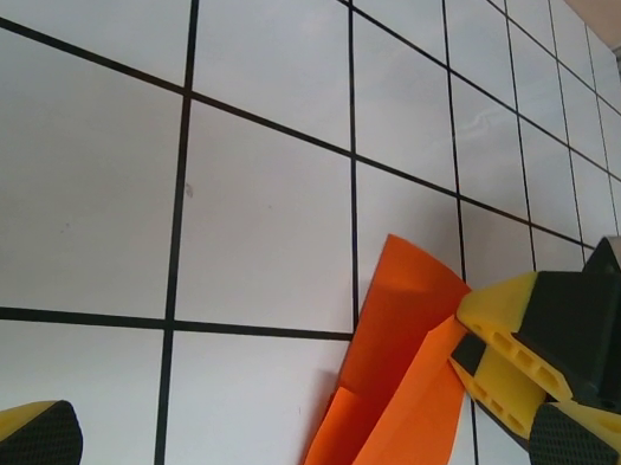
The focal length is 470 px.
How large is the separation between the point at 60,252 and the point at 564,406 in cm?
15.4

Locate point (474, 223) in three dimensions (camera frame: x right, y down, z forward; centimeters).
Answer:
(11.6, -0.6, 33.3)

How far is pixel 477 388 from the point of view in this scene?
0.262 metres

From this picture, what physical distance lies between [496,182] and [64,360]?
319 millimetres

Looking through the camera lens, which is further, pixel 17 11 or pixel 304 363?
pixel 304 363

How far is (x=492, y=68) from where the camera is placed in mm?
400

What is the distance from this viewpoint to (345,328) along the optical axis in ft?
0.767

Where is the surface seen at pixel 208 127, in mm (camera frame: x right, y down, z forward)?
(-45, -46, 208)

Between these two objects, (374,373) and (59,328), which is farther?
(374,373)

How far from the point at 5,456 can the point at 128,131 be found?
138mm

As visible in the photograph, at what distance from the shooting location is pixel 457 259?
308mm

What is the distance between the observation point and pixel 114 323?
0.164 m

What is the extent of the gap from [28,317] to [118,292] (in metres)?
0.030

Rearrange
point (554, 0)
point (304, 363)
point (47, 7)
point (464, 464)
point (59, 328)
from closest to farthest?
point (59, 328)
point (47, 7)
point (304, 363)
point (464, 464)
point (554, 0)

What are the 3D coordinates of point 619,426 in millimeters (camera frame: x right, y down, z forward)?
(52, 33, 78)

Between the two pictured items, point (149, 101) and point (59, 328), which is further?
point (149, 101)

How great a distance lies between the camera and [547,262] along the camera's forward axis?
39.2 centimetres

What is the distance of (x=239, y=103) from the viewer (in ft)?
0.728

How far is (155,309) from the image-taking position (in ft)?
0.573

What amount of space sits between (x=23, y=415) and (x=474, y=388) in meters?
0.240

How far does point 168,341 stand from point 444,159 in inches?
8.93

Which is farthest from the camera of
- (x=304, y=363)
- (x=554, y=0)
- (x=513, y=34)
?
(x=554, y=0)

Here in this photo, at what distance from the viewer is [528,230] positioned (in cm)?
38.2
